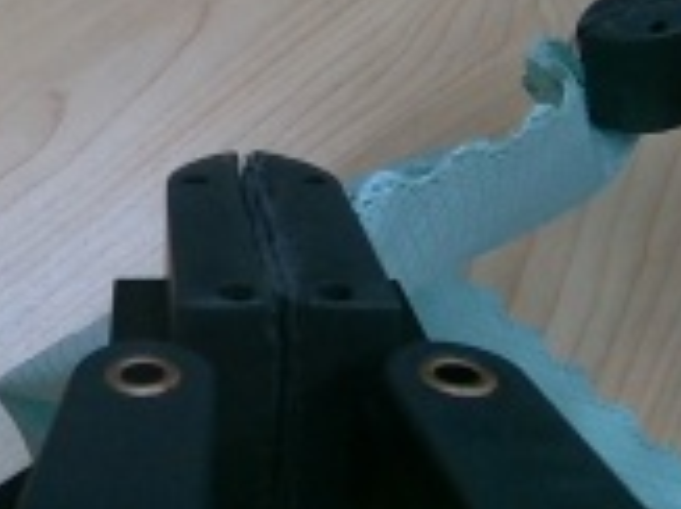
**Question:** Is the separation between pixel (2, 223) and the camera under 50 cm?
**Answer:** Yes

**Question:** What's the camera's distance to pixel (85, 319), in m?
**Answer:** 0.207 m

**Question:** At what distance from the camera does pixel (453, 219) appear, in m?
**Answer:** 0.169 m

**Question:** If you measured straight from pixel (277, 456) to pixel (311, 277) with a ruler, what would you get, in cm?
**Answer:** 1.7 cm

